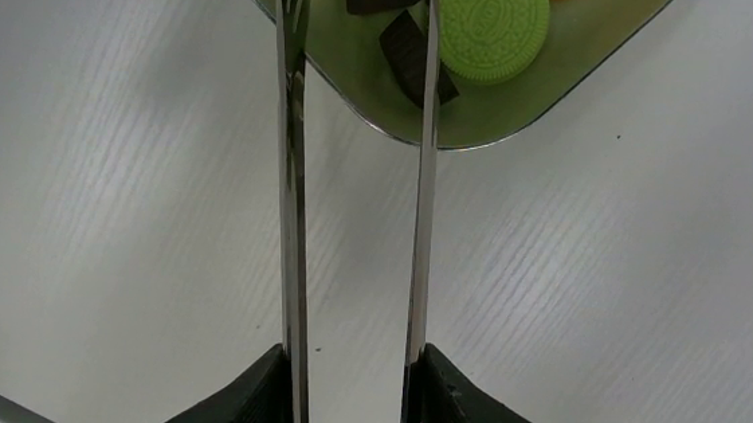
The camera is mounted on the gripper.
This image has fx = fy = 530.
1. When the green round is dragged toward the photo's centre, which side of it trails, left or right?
Right
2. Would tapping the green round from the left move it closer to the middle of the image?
No
